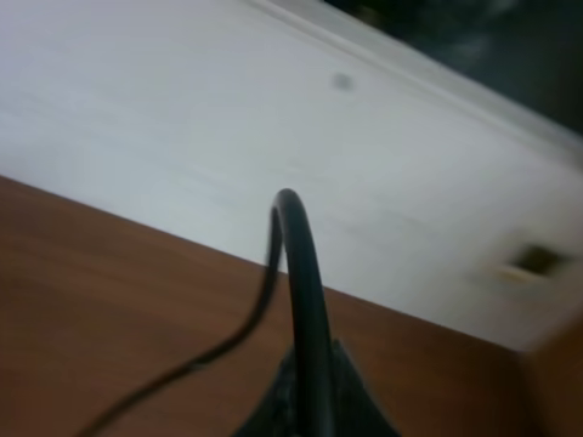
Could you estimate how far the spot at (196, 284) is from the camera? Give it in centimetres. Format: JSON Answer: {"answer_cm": 59.2}
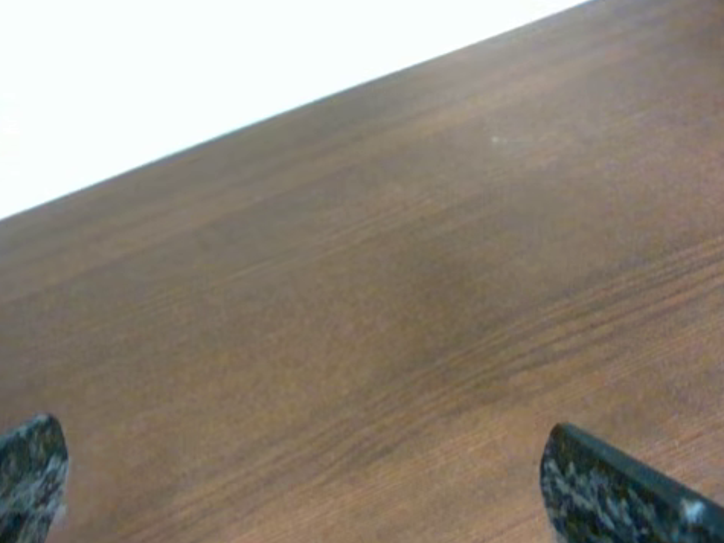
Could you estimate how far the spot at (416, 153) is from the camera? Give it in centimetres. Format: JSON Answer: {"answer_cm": 49.5}
